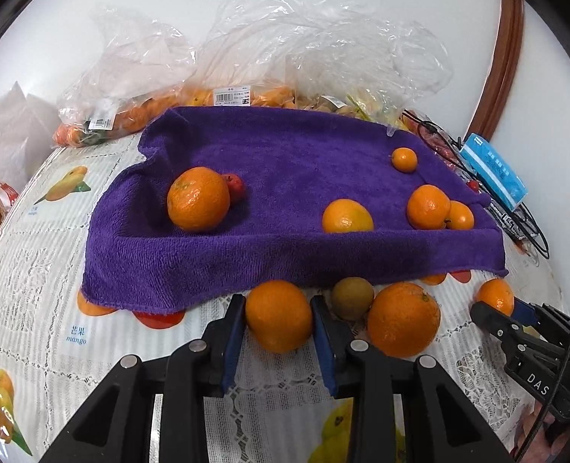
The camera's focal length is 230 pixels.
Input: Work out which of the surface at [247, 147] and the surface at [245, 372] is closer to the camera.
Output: the surface at [245, 372]
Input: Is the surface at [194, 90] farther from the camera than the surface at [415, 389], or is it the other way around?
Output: the surface at [194, 90]
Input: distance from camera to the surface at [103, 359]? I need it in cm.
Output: 8.3 centimeters
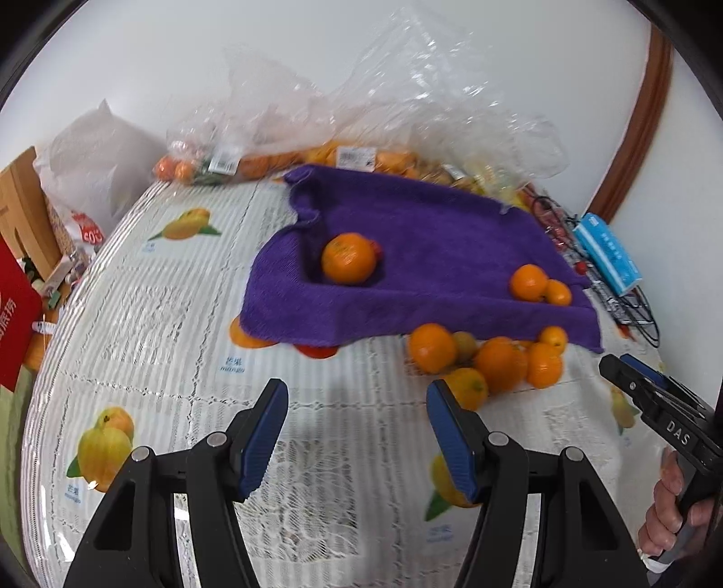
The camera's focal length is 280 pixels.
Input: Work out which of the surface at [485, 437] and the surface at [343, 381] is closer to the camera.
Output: the surface at [485, 437]
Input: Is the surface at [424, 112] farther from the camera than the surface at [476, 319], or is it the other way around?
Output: the surface at [424, 112]
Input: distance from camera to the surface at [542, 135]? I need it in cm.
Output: 19.8 centimeters
